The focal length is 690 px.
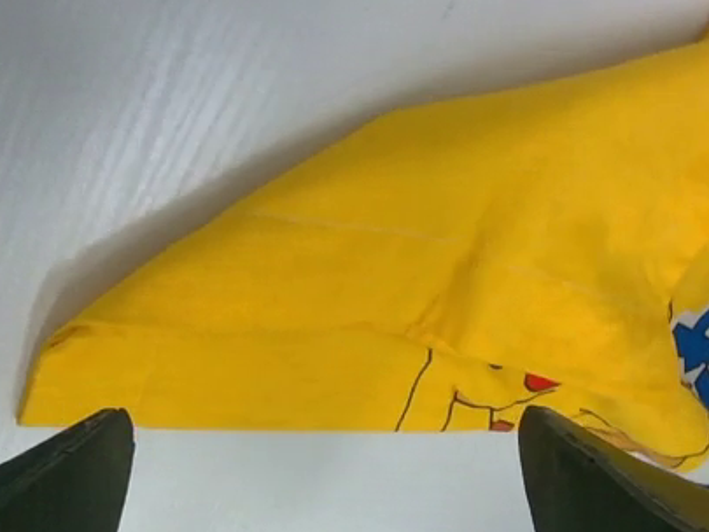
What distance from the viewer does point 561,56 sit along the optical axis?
0.919ft

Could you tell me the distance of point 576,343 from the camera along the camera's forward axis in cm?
34.0

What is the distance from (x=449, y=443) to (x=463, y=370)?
6.4cm

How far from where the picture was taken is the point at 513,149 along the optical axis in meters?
0.27

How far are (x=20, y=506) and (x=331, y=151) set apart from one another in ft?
0.57

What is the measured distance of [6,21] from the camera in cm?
17.2

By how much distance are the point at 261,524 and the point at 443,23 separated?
0.24 meters

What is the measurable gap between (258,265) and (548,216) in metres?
0.13

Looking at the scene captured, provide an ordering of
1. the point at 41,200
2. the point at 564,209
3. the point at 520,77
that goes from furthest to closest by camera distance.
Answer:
the point at 564,209, the point at 520,77, the point at 41,200

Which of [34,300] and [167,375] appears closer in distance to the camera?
[34,300]

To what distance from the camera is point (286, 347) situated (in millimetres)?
272

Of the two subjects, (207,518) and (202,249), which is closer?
(202,249)

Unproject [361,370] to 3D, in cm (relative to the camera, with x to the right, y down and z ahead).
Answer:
(0.3, 4.6, 30.3)

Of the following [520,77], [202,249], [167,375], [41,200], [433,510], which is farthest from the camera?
[433,510]

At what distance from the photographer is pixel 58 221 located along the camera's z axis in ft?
0.67

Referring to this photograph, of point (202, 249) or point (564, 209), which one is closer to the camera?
point (202, 249)

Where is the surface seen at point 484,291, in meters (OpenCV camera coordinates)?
(0.054, 0.011, 0.293)

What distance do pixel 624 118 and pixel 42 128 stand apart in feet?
0.72

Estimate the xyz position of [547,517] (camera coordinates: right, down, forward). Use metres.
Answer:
(0.034, 0.045, 0.120)

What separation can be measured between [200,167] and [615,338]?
0.768 feet

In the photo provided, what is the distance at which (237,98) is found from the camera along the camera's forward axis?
0.21 meters

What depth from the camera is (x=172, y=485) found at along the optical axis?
28.3 centimetres

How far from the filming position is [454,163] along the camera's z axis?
25.7 cm
